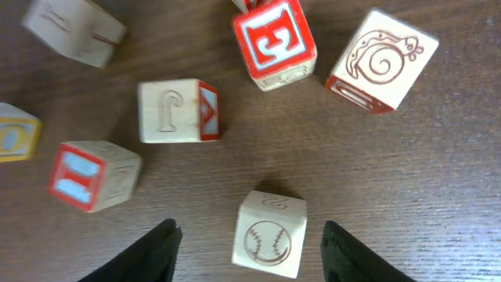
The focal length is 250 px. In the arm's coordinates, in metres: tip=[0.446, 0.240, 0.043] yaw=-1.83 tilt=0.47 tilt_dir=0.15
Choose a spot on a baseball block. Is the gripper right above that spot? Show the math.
Baseball block: at (270, 232)
Spot straight below the gripper: (257, 216)
Error right in the picture ≈ 0.007 m
Error up in the picture ≈ -0.006 m
Picture right, in the arm's axes = (cos(yaw), sin(yaw)) = (cos(-1.83), sin(-1.83)) = (-0.256, -0.967)
Picture up, in the arm's axes = (-sin(yaw), cos(yaw)) = (0.967, -0.256)
Move = error right × picture right + error up × picture up = 0.007 × (-0.256, -0.967) + (-0.006) × (0.967, -0.256) = (-0.008, -0.005) m
Target = tip + move = (0.446, 0.240) + (-0.008, -0.005) = (0.438, 0.235) m
Length of the move = √((-0.008)² + (-0.005)²) = 0.009 m
Lined up (within 0.02 m)? 0.009 < 0.02, so yes
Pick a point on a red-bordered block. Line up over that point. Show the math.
Red-bordered block: at (272, 30)
Spot straight below the gripper: (257, 216)
Error right in the picture ≈ 0.007 m
Error up in the picture ≈ 0.085 m
Picture right, in the arm's axes = (cos(yaw), sin(yaw)) = (cos(-1.83), sin(-1.83)) = (-0.256, -0.967)
Picture up, in the arm's axes = (-sin(yaw), cos(yaw)) = (0.967, -0.256)
Move = error right × picture right + error up × picture up = 0.007 × (-0.256, -0.967) + 0.085 × (0.967, -0.256) = (0.080, -0.029) m
Target = tip + move = (0.446, 0.240) + (0.080, -0.029) = (0.526, 0.211) m
Length of the move = √(0.080² + (-0.029)²) = 0.085 m
Lined up before the move (within 0.02 m)? 0.085 ≥ 0.02, so no
